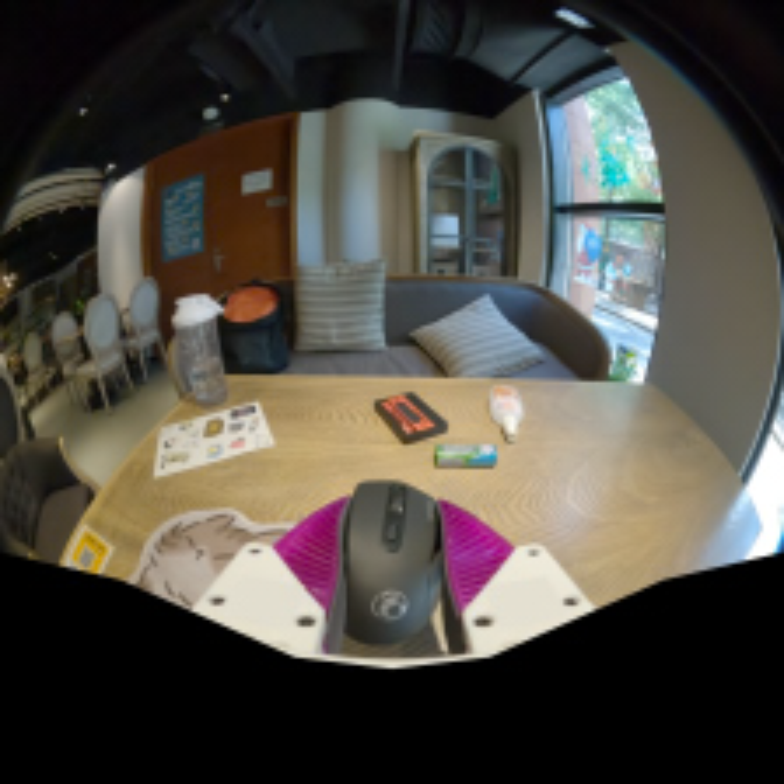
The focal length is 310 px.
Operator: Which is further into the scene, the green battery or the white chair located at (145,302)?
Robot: The white chair.
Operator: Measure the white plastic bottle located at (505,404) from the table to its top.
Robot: It's 2.4 cm tall.
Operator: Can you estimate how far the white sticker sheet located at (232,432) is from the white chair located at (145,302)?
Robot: Close to 290.2 cm.
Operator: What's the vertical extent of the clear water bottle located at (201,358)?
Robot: It's 21.0 cm tall.
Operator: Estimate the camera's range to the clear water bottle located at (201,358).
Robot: 49.4 cm.
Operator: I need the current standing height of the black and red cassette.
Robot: It's 1.5 cm tall.
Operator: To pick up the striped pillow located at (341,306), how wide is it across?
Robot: About 41.0 cm.
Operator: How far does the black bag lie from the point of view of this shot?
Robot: 119.2 cm or so.
